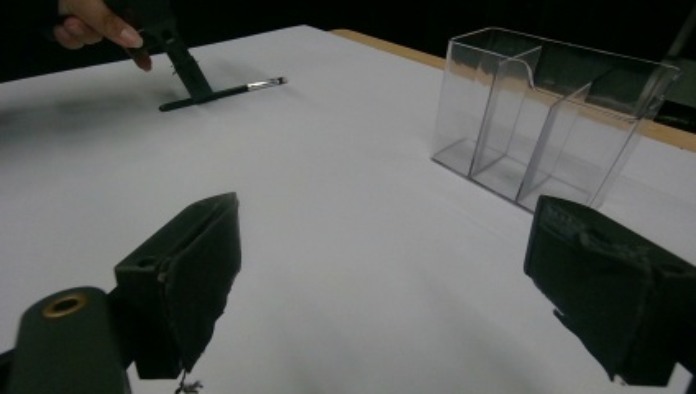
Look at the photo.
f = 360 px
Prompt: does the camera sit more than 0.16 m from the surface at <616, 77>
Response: yep

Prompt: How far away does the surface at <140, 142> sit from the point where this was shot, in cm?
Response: Estimated at 33.8 cm.

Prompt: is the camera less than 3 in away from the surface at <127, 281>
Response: yep

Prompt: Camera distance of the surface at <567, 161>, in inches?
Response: Approximately 9.0 in.

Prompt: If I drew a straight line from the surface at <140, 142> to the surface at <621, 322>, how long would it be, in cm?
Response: 37.6 cm or so.

